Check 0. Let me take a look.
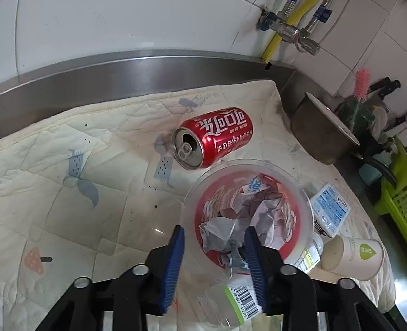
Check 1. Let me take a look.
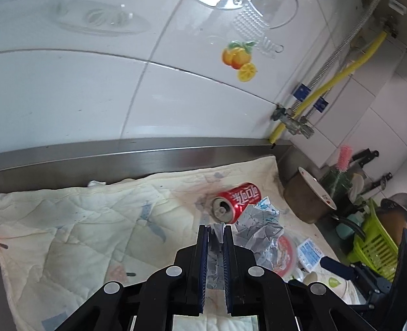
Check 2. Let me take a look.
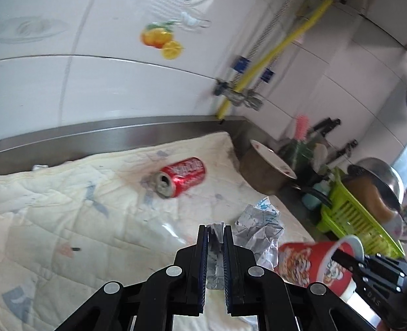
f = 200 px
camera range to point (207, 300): 0.258 m.
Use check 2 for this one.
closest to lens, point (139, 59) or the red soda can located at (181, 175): Point (139, 59).
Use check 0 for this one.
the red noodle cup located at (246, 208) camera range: 0.135 m.
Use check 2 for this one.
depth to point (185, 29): 0.295 m.
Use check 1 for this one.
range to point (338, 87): 0.565 m.
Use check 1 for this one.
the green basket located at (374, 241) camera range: 0.453 m.
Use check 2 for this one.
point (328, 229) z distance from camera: 0.583 m.
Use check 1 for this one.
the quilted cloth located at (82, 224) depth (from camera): 0.232 m.
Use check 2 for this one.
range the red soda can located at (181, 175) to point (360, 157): 0.816 m.
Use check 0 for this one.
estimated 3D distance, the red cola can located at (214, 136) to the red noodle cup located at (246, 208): 0.117 m.
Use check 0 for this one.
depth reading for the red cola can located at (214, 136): 0.231 m.
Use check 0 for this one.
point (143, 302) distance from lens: 0.058 m.
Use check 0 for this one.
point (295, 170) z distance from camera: 0.355 m.
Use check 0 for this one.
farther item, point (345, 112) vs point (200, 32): Point (345, 112).
